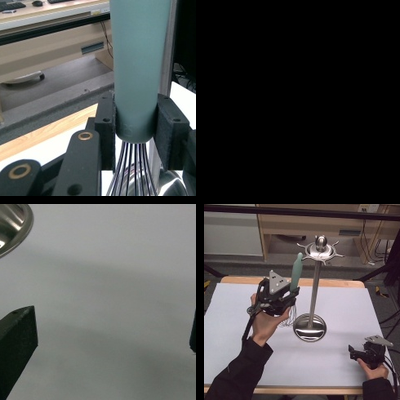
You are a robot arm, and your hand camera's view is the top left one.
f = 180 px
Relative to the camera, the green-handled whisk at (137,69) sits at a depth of three inches.
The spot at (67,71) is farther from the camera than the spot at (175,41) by seventy-eight inches.
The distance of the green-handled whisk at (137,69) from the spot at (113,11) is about one inch.
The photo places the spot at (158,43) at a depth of three inches.
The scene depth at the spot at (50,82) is seventy-eight inches.
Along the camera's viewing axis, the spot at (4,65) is fifty-three inches out.
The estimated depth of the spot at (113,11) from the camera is three inches.
